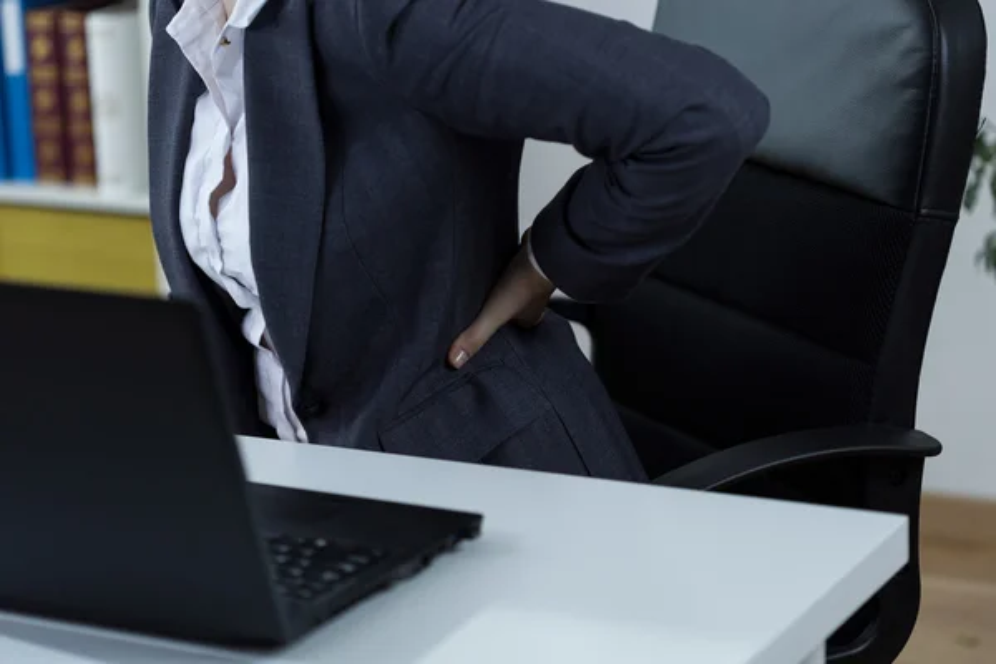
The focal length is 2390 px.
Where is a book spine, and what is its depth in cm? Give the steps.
Location: (77, 97)
Endpoints: (70, 10), (83, 185)
Apparent span = √((83 - 70)² + (185 - 10)²) = 175 px
Actual span ≈ 26.3 cm
Distance from the camera = focal length · actual span / apparent span = 2390 · 26.3 / 175 = 359.2 cm
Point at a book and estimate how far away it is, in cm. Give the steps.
Location: (47, 95)
Endpoints: (40, 9), (52, 181)
Apparent span = √((52 - 40)² + (181 - 9)²) = 172 px
Actual span ≈ 26.1 cm
Distance from the camera = focal length · actual span / apparent span = 2390 · 26.1 / 172 = 362.7 cm
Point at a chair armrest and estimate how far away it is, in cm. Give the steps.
Location: (800, 452)
Endpoints: (654, 482), (933, 439)
Apparent span = √((933 - 654)² + (482 - 439)²) = 282 px
Actual span ≈ 26.4 cm
Distance from the camera = focal length · actual span / apparent span = 2390 · 26.4 / 282 = 223.7 cm
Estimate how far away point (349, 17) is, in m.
2.052
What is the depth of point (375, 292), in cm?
218.8
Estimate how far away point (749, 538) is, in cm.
180.5
